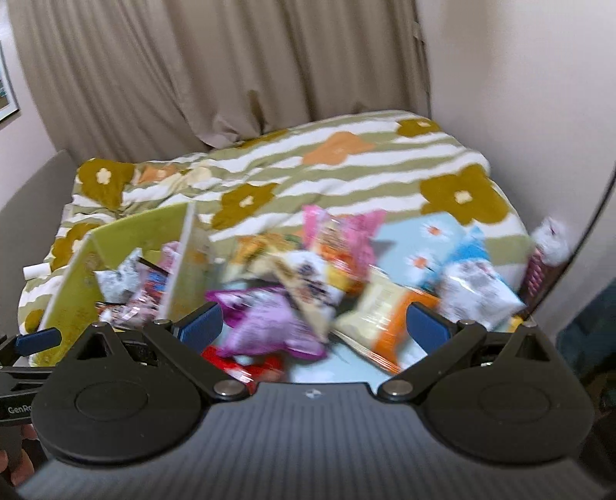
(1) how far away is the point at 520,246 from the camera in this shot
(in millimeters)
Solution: Around 586 millimeters.
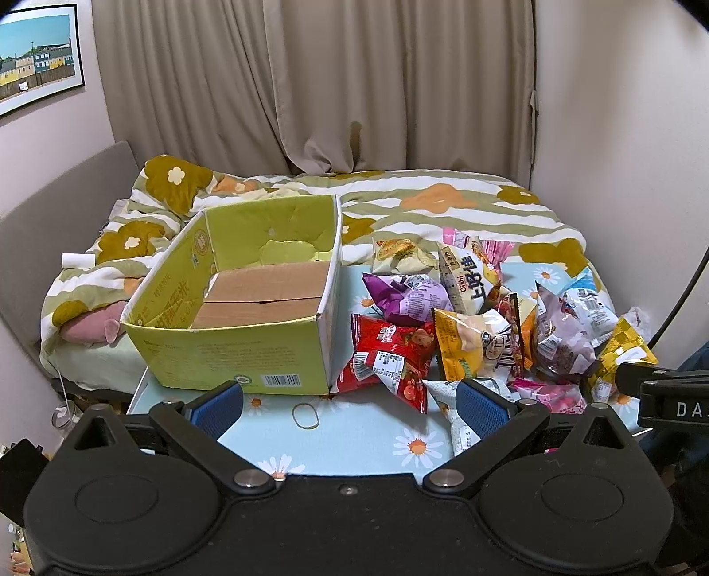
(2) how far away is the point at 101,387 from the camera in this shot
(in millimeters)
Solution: Around 832 millimeters.
